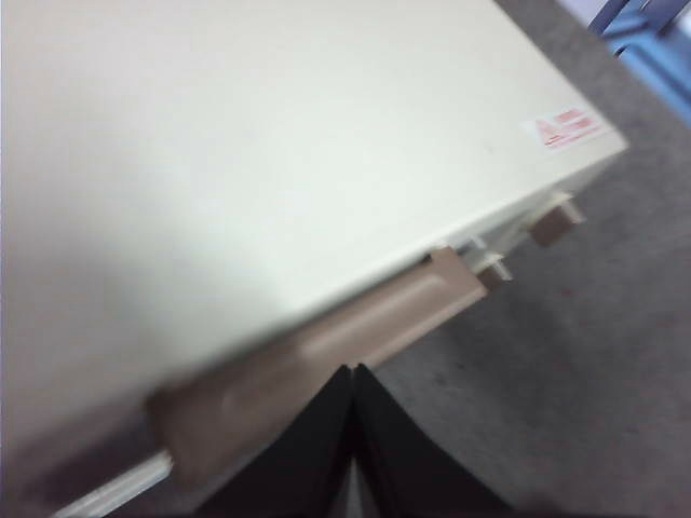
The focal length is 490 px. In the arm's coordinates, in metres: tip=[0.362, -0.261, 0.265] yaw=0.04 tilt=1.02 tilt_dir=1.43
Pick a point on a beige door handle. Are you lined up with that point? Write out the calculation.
Beige door handle: pixel (324, 351)
Going straight down, the gripper lands at: (334, 410)
Offset right in the image ~ 0.000 m
Offset up in the image ~ 0.026 m
Image right, in the arm's axes = (cos(yaw), sin(yaw)) = (cos(0.04), sin(0.04)) = (0.999, 0.040)
Image up, in the arm's axes = (-sin(yaw), cos(yaw)) = (-0.040, 0.999)
Move = offset right * image right + offset up * image up = 0.000 * (0.999, 0.040) + 0.026 * (-0.040, 0.999) = (-0.001, 0.026) m
New position = tip + move = (0.362, -0.261) + (-0.001, 0.026) = (0.361, -0.235) m
Length of the move = sqrt((-0.001)**2 + 0.026**2) = 0.026 m
Lined up (within 0.02 m)? 0.026 >= 0.02, so no
